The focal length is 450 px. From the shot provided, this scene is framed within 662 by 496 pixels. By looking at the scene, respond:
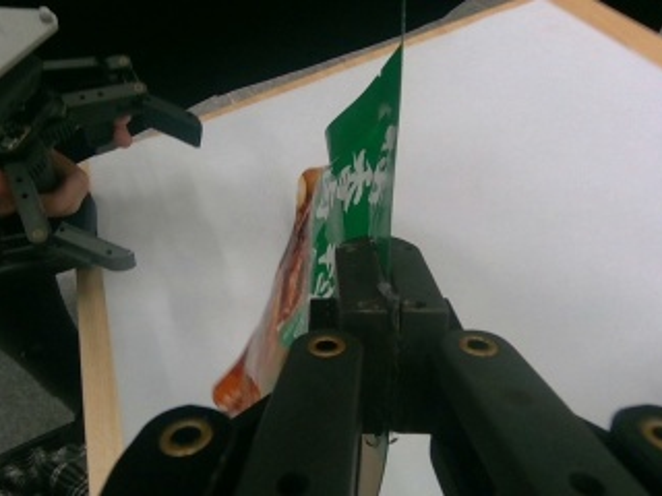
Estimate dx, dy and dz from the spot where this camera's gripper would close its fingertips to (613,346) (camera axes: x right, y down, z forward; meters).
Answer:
(0.156, 0.051, 0.148)

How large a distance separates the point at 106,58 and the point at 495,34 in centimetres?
36.3

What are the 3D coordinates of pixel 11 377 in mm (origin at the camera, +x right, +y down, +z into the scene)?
(-767, 311, 1078)

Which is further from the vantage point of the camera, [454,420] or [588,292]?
[588,292]

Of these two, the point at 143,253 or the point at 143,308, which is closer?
the point at 143,308

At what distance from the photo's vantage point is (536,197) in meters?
0.329

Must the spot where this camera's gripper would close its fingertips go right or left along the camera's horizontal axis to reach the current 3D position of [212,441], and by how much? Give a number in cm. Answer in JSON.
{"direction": "left", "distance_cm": 2.5}

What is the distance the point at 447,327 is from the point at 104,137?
0.274 metres

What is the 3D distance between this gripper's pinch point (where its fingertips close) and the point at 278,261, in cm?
22.4

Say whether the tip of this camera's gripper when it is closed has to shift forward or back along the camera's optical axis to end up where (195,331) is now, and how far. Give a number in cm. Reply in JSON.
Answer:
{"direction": "forward", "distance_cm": 19.5}

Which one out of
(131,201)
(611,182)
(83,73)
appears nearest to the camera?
(83,73)

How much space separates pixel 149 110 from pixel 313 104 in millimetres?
181

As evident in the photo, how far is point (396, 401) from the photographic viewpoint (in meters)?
0.082

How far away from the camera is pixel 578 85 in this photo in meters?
0.389

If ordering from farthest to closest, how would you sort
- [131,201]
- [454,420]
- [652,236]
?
[131,201] > [652,236] > [454,420]

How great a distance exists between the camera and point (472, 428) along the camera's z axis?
0.058 metres

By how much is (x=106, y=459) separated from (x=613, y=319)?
31.6 cm

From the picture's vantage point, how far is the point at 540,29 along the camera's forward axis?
442 mm

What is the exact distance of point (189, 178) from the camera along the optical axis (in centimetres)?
39.5

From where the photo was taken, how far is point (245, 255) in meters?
0.339

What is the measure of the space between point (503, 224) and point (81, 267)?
31.9 centimetres

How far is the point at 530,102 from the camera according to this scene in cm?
38.6

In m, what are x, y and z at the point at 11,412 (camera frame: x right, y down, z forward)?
(-0.733, 0.378, 1.031)

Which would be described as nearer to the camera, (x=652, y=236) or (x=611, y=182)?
(x=652, y=236)

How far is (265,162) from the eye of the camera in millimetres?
393

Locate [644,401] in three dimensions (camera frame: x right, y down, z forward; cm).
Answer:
(17.1, 8.4, 24.2)

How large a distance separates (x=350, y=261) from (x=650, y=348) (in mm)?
242
